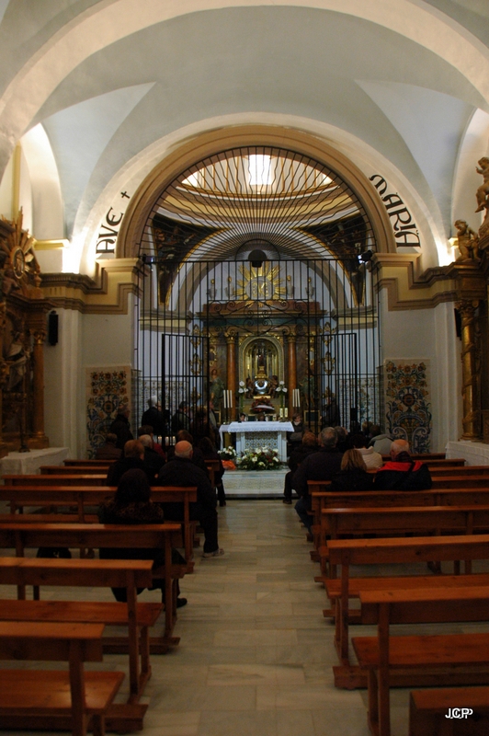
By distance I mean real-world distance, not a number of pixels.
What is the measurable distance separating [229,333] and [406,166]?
7819 mm

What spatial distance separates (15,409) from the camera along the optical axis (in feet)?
29.0

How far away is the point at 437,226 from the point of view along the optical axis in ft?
34.8

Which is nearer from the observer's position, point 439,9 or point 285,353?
point 439,9

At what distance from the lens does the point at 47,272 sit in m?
10.2

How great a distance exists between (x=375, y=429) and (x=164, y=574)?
5.49 m

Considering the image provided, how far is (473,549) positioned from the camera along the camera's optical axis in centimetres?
331

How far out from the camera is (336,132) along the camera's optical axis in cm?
1096

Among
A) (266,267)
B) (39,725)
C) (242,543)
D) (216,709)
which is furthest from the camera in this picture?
(266,267)

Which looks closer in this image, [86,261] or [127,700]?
[127,700]

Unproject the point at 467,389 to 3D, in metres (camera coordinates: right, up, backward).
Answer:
(3.46, -0.34, -9.11)

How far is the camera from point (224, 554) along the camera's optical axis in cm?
584

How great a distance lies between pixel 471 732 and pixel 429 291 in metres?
9.45

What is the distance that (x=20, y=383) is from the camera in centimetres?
898

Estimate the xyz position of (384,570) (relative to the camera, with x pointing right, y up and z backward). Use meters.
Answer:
(1.23, -1.78, -5.15)

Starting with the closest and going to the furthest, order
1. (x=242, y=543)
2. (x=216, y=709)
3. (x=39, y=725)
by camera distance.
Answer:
(x=39, y=725) < (x=216, y=709) < (x=242, y=543)

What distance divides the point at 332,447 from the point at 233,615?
2.37 metres

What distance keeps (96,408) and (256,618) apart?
725 centimetres

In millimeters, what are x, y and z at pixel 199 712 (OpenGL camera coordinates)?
(-216, -1664, -2838)

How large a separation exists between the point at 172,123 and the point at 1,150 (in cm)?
432

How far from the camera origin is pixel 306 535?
6.46 m

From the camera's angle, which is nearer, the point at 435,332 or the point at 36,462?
the point at 36,462

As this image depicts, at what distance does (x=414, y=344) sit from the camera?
10.8m
